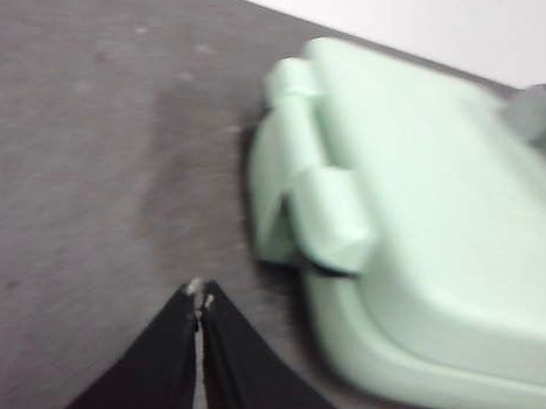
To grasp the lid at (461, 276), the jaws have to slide right.
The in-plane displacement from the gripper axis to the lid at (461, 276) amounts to 105 millimetres right and 43 millimetres down.
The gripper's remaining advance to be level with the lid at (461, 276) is 81 millimetres.
